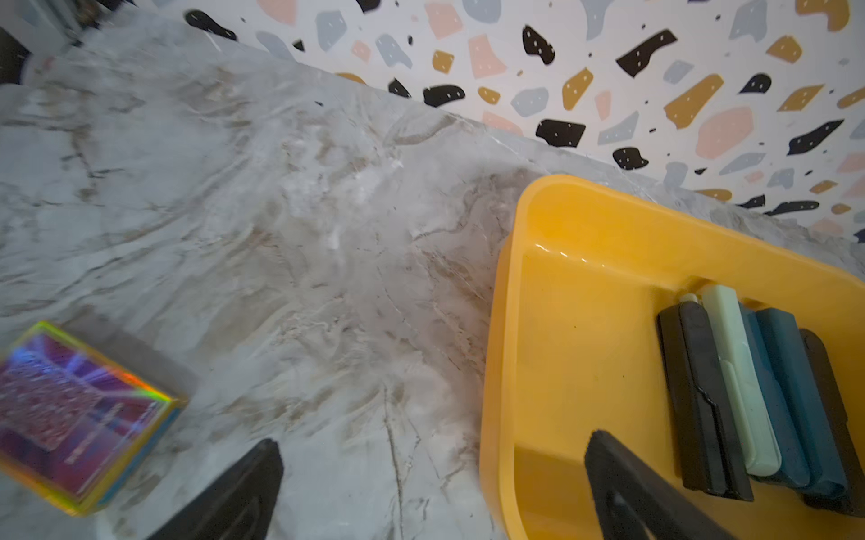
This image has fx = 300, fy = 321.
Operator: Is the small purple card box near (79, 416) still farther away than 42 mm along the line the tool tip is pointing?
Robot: yes
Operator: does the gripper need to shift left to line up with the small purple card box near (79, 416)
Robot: yes
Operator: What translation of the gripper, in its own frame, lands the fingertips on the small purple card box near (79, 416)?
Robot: 188 mm to the left / 47 mm down / 52 mm forward
